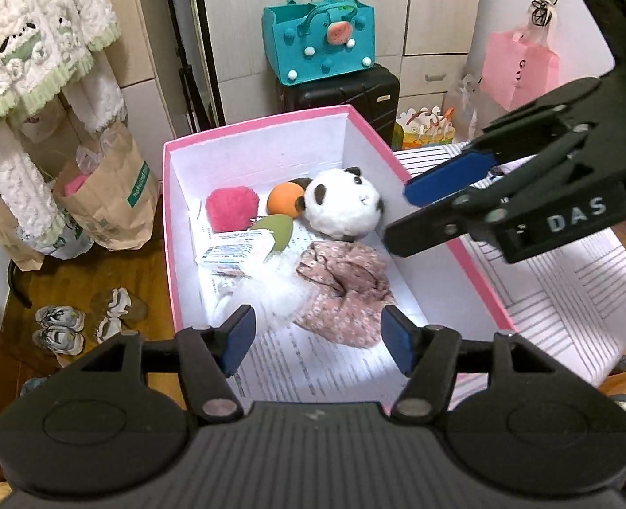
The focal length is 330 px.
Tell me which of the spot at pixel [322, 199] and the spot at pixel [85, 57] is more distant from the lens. The spot at pixel [85, 57]
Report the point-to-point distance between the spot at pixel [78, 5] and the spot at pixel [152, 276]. 92.6 cm
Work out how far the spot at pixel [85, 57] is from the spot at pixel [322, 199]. 80.3 cm
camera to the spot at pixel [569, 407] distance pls 4.8 cm
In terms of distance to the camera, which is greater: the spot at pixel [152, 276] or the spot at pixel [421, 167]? The spot at pixel [152, 276]
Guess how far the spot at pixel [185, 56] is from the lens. 99.4 cm
